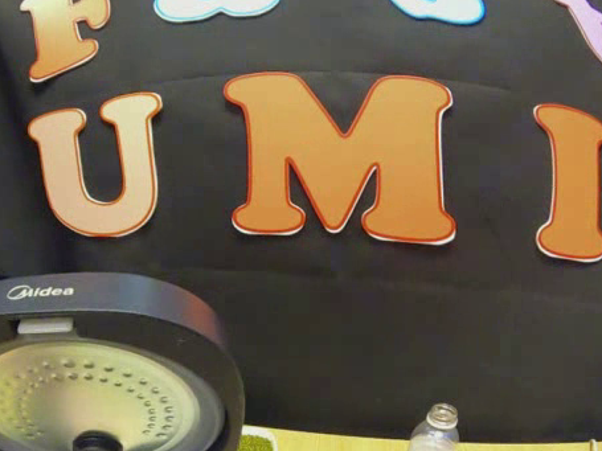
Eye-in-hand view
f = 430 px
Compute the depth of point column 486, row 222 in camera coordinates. Point column 486, row 222 sits about 0.646 m away.
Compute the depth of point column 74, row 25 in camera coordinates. Point column 74, row 25 sits about 0.737 m away.
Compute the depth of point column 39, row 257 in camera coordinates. Point column 39, row 257 sits about 0.869 m away.
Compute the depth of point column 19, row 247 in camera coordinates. Point column 19, row 247 sits about 0.854 m away.
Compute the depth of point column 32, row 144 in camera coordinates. Point column 32, row 144 sits about 0.833 m away.
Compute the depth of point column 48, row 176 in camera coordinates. Point column 48, row 176 sits about 0.804 m away.
